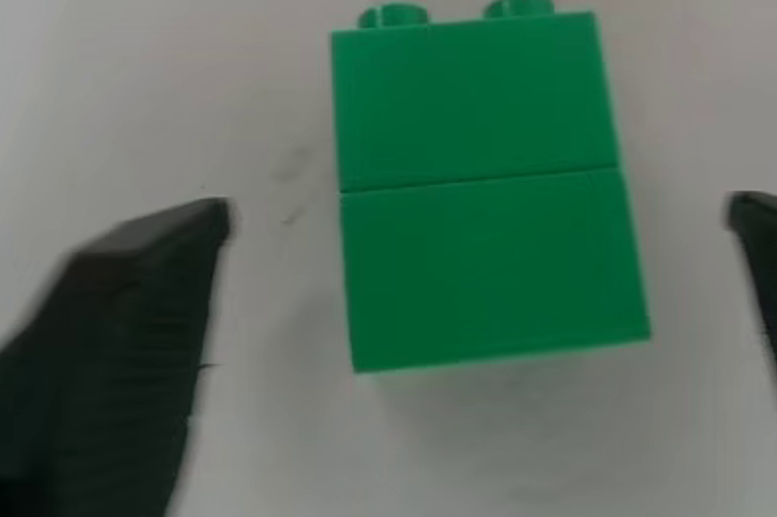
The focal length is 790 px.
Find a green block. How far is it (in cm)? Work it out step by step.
Pixel: (519, 265)
Endpoints: (346, 284), (637, 252)
Apparent size = sqrt((637 - 346)^2 + (284 - 252)^2) = 293 px
Physical size ≈ 3.5 cm
Distance = focal length * physical size / apparent size = 790 * 3.5 / 293 = 9.4 cm
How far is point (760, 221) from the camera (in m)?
0.090
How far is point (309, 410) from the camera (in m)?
0.104
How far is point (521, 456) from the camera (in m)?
0.107
